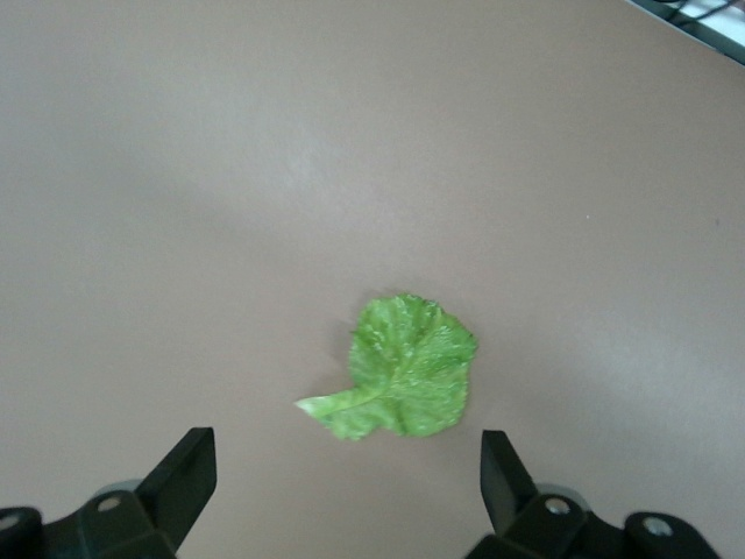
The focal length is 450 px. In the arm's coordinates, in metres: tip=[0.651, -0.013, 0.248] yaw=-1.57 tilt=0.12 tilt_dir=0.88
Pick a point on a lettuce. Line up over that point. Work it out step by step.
Lettuce: at (412, 352)
Spot straight below the gripper: (390, 350)
Offset right in the picture ≈ 0.019 m
Offset up in the picture ≈ -0.002 m
Picture right, in the arm's axes = (cos(yaw), sin(yaw)) = (cos(-1.57), sin(-1.57)) = (0.001, -1.000)
Picture up, in the arm's axes = (-sin(yaw), cos(yaw)) = (1.000, 0.001)
Move = offset right × picture right + offset up × picture up = 0.019 × (0.001, -1.000) + (-0.002) × (1.000, 0.001) = (-0.002, -0.019) m
Goal = tip + move = (0.651, -0.013) + (-0.002, -0.019) = (0.649, -0.032) m
Length of the move = √((-0.002)² + (-0.019)²) = 0.019 m
Lined up already (within 0.02 m)? 0.019 < 0.02, so yes
